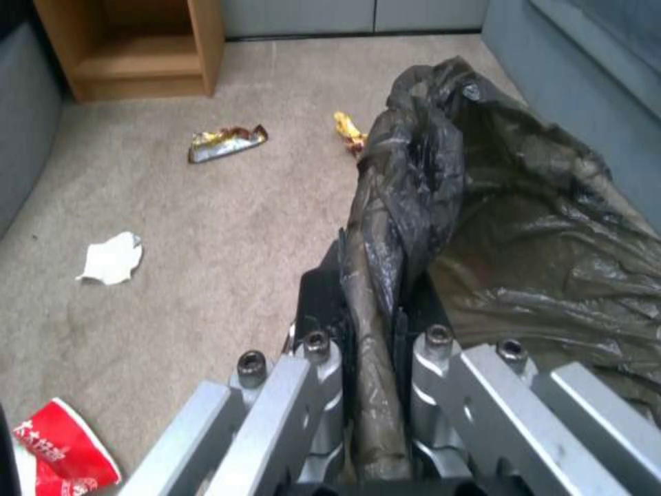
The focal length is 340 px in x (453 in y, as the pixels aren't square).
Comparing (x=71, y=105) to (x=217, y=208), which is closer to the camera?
(x=217, y=208)

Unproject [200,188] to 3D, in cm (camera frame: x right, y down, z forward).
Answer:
(-30.4, -11.5, 79.3)

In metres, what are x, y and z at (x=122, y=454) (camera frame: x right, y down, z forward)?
(-0.299, 0.217, 0.482)

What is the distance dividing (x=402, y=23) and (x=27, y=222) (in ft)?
3.987

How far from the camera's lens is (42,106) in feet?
2.716

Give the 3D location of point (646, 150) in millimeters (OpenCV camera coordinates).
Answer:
(610, -150, 642)

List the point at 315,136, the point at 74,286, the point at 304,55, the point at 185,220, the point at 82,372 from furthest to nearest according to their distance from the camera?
the point at 304,55, the point at 315,136, the point at 185,220, the point at 74,286, the point at 82,372

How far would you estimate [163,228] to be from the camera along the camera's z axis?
0.721 metres

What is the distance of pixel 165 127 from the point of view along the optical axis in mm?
925

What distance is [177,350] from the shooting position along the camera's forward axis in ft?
1.879

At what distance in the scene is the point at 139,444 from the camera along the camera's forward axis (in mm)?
490

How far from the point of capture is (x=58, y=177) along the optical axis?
31.60 inches

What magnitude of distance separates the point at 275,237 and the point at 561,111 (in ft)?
2.536

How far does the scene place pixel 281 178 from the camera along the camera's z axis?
0.821m

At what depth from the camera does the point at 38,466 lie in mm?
414

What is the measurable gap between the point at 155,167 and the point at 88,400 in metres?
0.457

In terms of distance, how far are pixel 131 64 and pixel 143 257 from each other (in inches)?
22.13

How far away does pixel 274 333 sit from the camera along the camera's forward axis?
0.595 m

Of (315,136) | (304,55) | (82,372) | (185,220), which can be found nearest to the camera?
(82,372)

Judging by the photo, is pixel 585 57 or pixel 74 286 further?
pixel 585 57

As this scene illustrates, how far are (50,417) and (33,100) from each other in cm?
62.4

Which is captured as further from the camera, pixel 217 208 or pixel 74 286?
pixel 217 208

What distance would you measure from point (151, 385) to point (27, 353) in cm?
22.4
